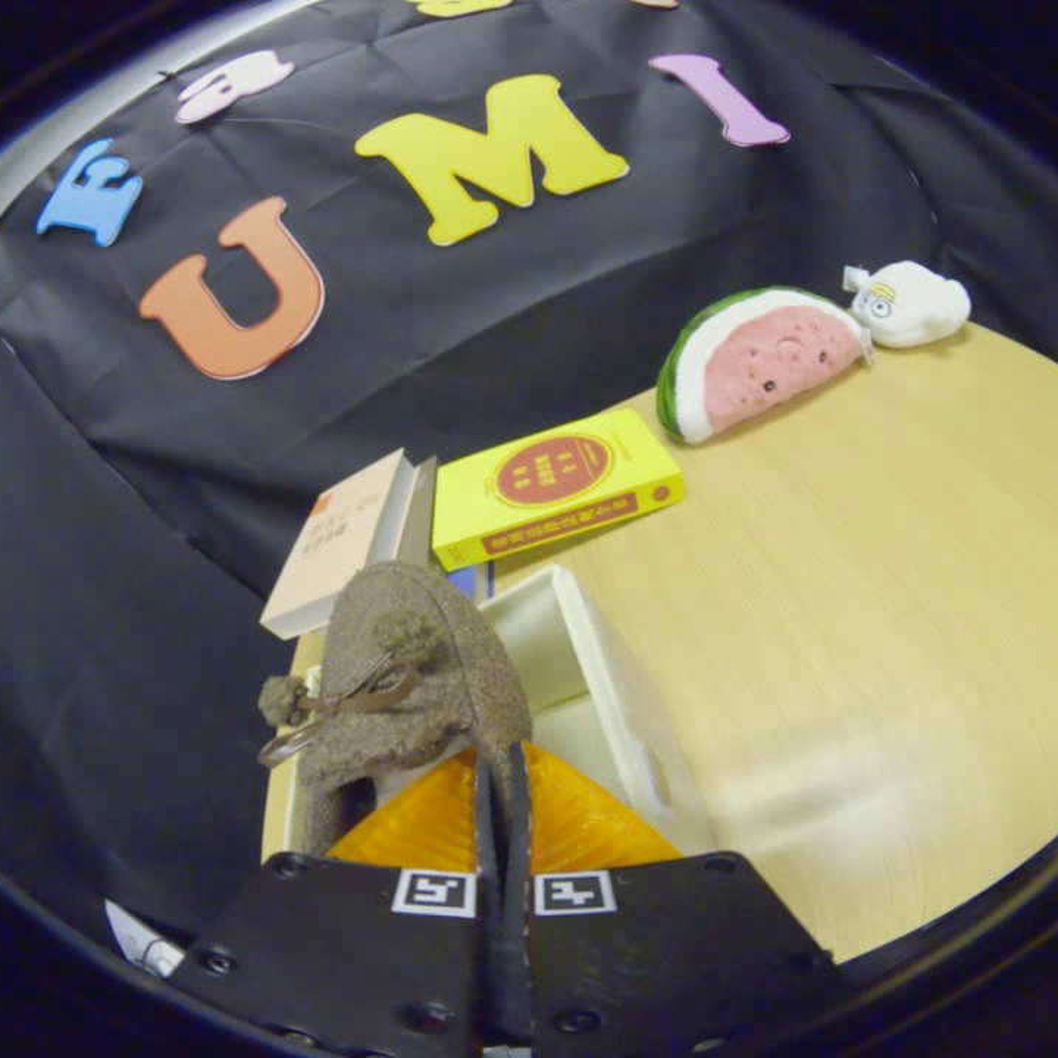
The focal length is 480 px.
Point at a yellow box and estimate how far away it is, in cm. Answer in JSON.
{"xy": [582, 475], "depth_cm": 50.7}
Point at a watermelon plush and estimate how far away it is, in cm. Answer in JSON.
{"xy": [772, 340], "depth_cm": 43.8}
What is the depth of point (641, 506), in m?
0.486
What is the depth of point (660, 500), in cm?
48.4
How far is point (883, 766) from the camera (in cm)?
20.2
